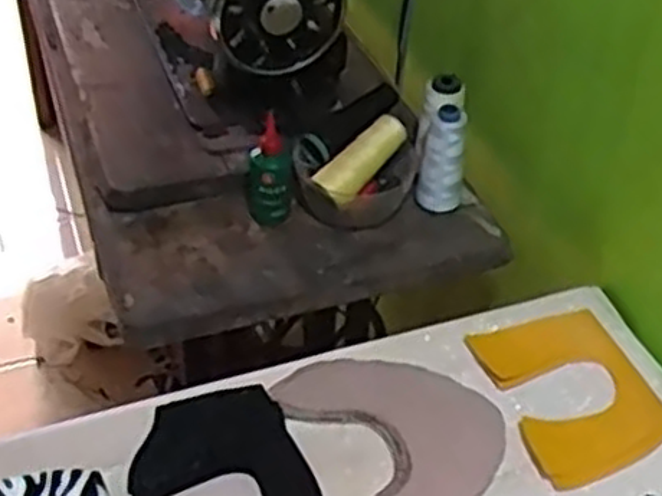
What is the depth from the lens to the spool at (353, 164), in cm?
94.8
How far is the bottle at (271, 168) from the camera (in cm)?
94.3
